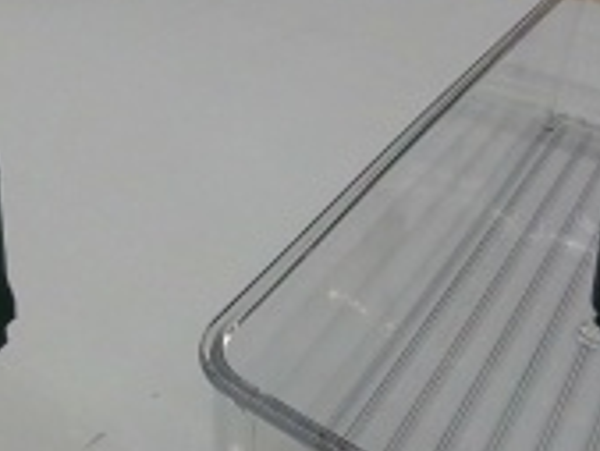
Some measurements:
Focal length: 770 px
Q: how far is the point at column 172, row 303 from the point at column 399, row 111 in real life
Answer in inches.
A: 5.8
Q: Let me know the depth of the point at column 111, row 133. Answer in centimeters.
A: 30.2
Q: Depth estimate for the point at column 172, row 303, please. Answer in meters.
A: 0.232
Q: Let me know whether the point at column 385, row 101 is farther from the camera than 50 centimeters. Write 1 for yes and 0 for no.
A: 0
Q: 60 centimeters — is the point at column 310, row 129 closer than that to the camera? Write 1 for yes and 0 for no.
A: 1
